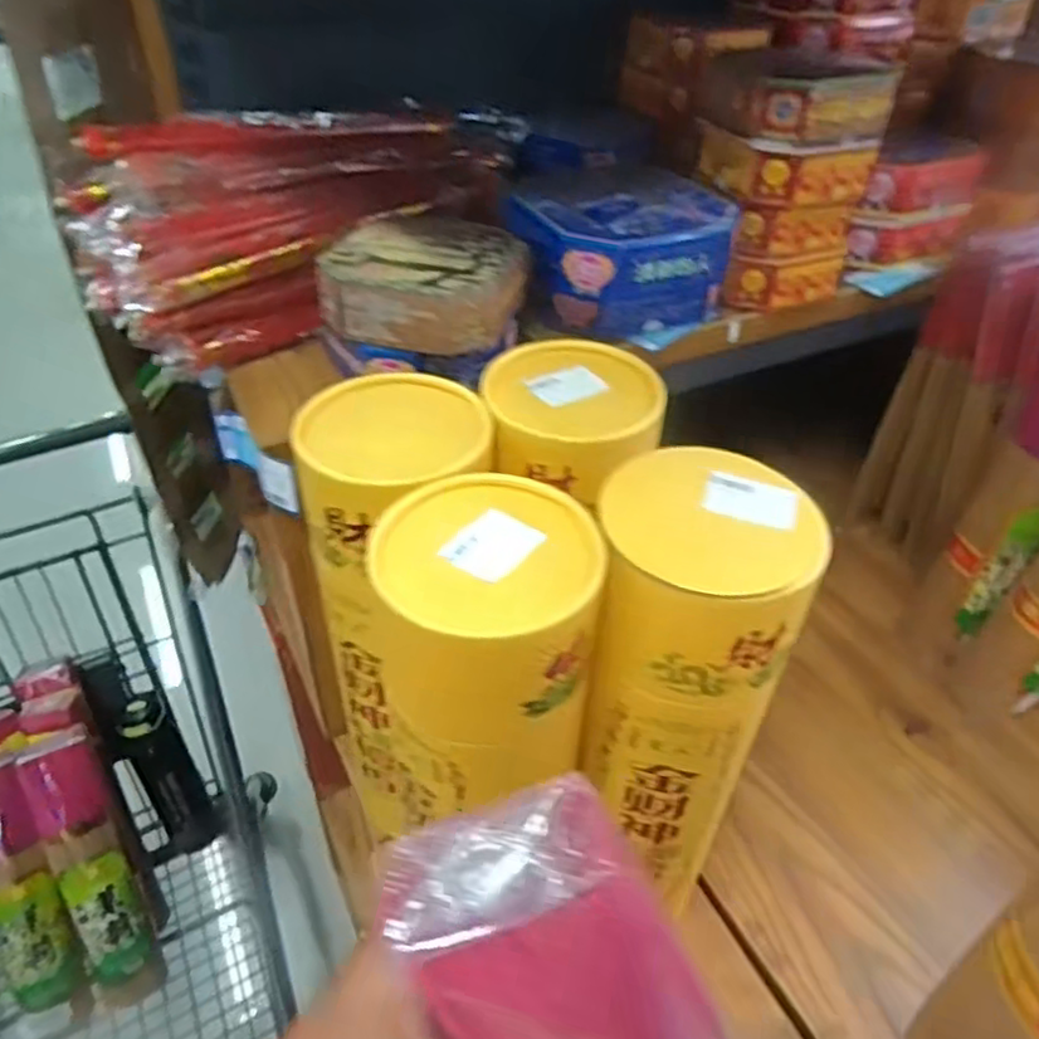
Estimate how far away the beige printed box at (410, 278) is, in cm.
48.8
